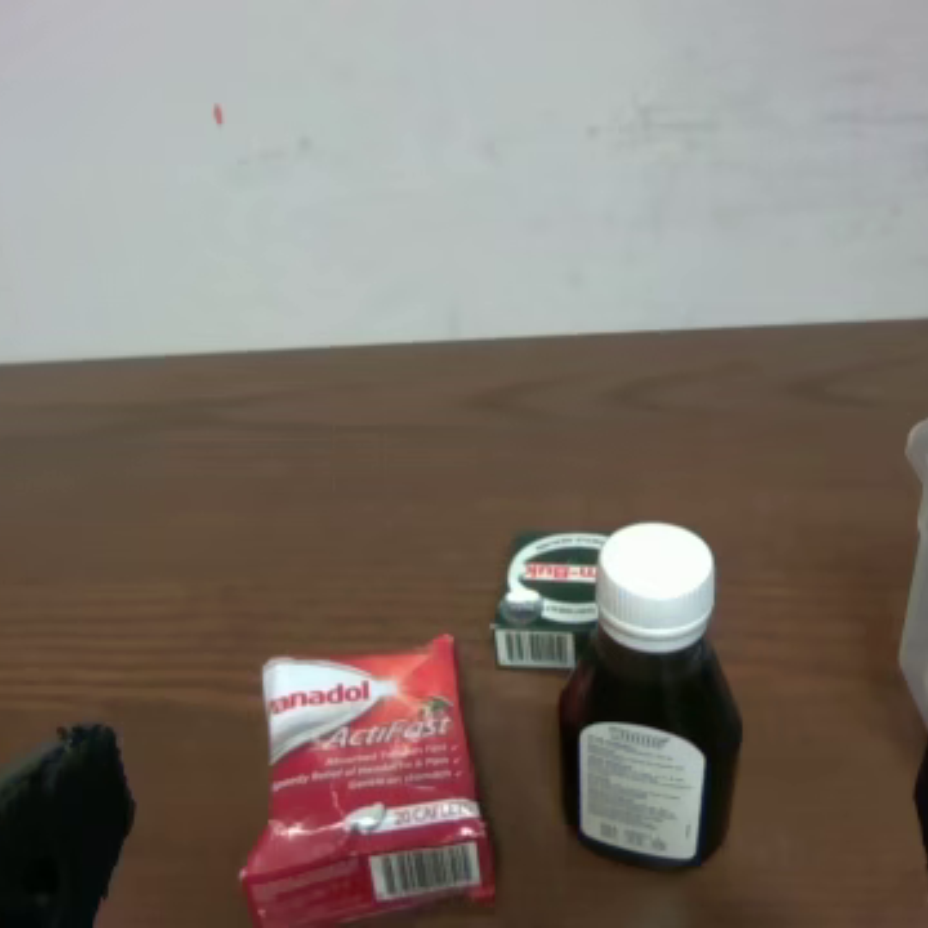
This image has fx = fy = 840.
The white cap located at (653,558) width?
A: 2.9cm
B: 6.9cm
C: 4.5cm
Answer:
A
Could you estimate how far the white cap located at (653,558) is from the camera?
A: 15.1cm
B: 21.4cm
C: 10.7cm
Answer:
B
